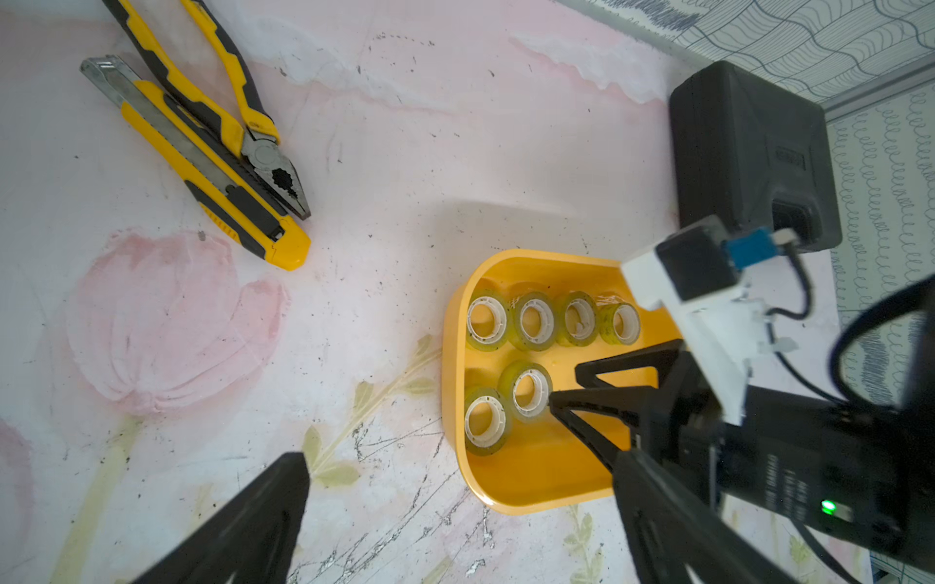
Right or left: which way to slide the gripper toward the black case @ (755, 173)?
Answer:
Right
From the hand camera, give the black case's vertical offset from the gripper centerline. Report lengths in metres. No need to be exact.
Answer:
0.03 m up
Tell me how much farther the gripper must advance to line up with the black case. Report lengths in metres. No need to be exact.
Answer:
0.31 m
